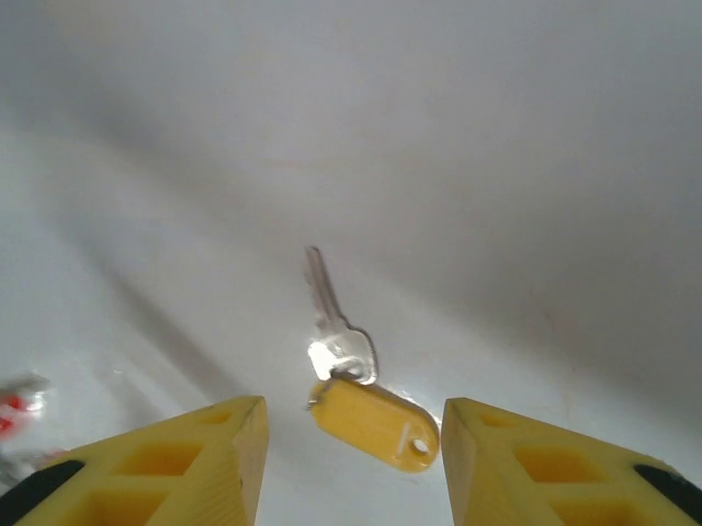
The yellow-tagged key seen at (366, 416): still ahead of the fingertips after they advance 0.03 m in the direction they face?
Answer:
yes
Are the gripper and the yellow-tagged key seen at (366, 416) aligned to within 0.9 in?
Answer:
no
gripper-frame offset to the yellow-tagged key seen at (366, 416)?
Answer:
right: 0.005 m / down: 0.043 m / forward: 0.041 m
